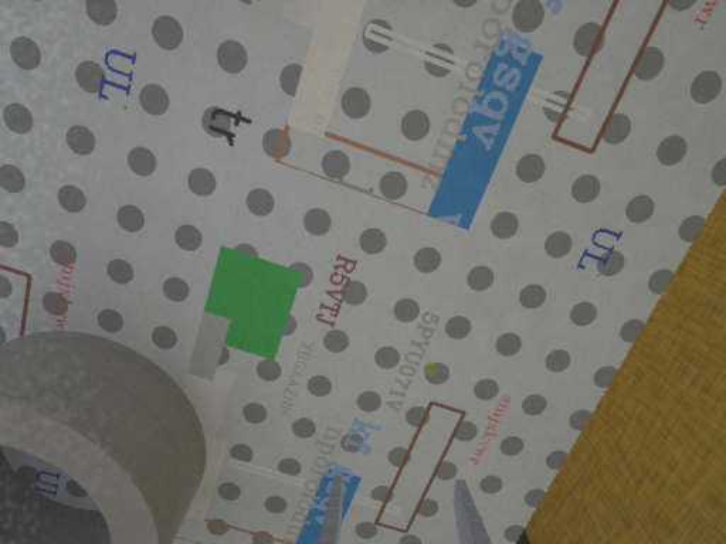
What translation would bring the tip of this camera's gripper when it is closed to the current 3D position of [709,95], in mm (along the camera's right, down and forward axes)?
(108, -125, 21)

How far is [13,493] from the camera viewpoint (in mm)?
202

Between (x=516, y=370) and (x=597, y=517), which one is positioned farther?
(x=597, y=517)

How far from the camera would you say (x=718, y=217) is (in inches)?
16.11

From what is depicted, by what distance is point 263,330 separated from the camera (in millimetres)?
185

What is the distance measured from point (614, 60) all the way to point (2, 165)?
0.219 metres

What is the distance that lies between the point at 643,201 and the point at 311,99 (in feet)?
0.413

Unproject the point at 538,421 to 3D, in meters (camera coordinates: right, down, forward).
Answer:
(0.075, 0.064, 0.196)

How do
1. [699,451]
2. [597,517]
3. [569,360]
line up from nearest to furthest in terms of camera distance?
1. [569,360]
2. [699,451]
3. [597,517]

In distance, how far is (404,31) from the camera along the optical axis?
151 mm

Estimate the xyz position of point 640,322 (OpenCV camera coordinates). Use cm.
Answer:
(11.1, 2.0, 18.2)

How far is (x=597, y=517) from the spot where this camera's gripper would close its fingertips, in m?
0.400

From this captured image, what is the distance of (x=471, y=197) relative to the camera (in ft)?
0.550

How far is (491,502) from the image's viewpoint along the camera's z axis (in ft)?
0.687

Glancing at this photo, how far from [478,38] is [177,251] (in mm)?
132

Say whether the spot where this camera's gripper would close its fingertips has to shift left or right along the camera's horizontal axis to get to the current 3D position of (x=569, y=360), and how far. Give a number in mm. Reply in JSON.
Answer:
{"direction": "right", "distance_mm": 74}

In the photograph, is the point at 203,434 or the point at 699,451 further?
the point at 699,451

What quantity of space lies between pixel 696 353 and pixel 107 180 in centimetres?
44.6

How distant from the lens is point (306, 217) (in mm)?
171

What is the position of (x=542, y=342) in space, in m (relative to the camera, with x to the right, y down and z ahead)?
(0.073, 0.028, 0.185)

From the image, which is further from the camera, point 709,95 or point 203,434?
point 203,434

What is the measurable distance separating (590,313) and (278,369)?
12.8 cm

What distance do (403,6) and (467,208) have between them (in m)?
0.071

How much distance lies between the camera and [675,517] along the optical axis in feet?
1.162

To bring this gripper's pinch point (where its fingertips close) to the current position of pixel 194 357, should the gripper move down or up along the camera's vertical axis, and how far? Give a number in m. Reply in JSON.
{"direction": "up", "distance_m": 0.029}

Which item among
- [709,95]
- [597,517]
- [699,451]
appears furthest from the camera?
[597,517]

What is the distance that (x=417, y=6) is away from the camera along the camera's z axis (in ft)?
0.489
